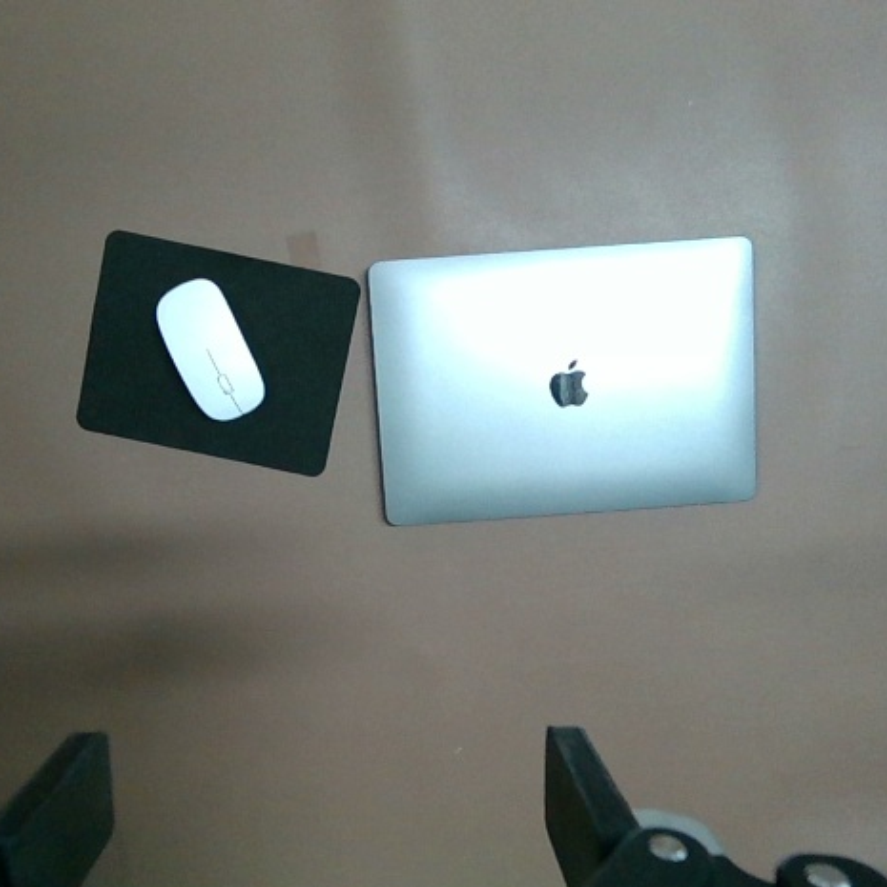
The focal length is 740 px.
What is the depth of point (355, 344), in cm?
59.0
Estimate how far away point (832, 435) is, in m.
0.60
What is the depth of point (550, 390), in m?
0.59
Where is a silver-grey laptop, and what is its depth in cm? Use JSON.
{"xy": [577, 380], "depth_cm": 58.6}
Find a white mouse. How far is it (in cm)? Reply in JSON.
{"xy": [201, 332], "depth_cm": 57.0}
